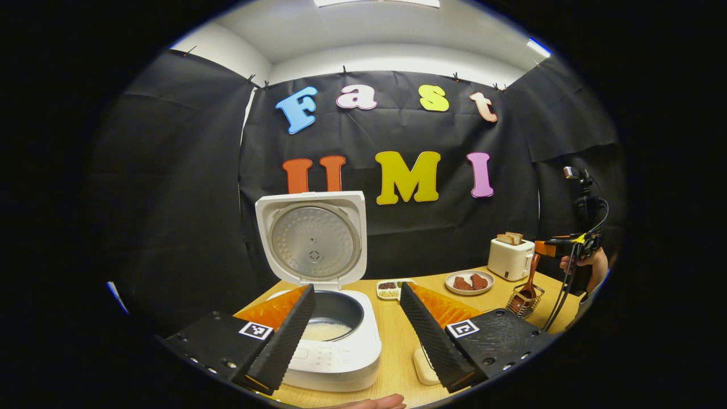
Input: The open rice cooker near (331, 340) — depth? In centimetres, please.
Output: About 16.9 cm.
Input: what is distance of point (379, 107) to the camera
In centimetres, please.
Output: About 81.1 cm.
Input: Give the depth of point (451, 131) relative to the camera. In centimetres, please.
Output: About 80.6 cm.
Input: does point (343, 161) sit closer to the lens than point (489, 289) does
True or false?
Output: False.
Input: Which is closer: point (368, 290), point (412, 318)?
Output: Point (412, 318).
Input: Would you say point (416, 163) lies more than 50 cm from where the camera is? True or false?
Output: True.
